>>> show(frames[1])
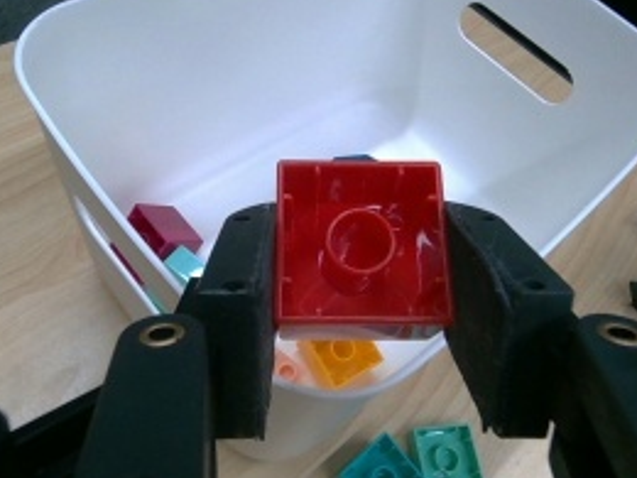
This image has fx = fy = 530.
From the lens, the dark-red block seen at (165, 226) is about 11.0 inches away.
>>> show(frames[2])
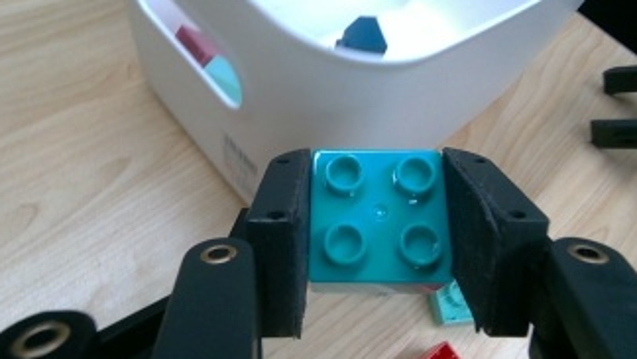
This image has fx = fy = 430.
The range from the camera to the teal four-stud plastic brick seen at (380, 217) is 3.9 inches.
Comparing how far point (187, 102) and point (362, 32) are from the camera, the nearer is point (187, 102).
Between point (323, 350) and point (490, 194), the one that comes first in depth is point (490, 194).
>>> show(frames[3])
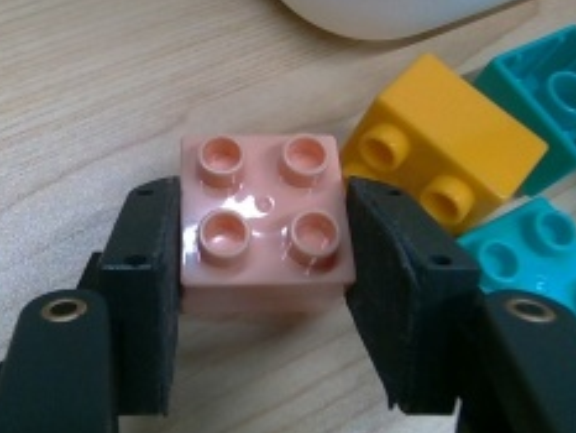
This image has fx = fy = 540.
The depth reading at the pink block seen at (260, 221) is 3.7 inches.
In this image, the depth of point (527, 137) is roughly 4.5 inches.
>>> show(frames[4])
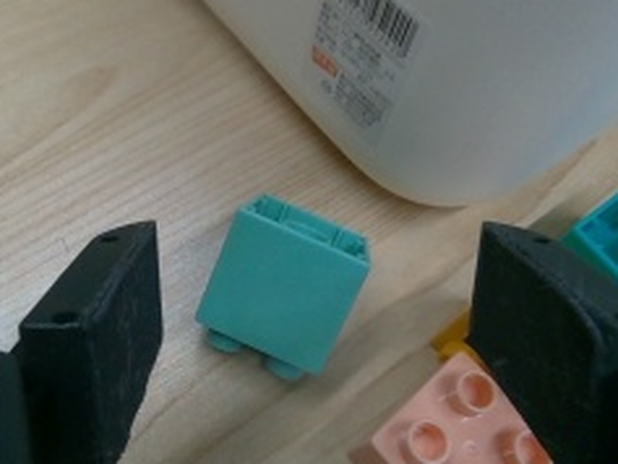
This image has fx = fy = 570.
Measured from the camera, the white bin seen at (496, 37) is 4.2 inches away.
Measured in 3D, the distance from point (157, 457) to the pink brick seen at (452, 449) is 2.5 inches.
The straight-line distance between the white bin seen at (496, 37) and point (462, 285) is 3.0 inches.
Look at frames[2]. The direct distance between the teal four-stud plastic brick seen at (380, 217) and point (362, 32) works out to 8.9 inches.
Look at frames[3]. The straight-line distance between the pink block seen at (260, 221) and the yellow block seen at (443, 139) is 1.6 inches.
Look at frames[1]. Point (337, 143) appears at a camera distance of 14.6 inches.
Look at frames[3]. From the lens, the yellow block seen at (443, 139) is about 4.3 inches away.
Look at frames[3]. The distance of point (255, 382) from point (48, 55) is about 3.7 inches.
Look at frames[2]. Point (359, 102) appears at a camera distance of 5.3 inches.
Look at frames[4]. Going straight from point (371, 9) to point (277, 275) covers 2.4 inches.
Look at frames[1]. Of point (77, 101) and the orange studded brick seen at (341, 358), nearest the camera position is point (77, 101).
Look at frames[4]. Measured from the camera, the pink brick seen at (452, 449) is 4.8 inches away.
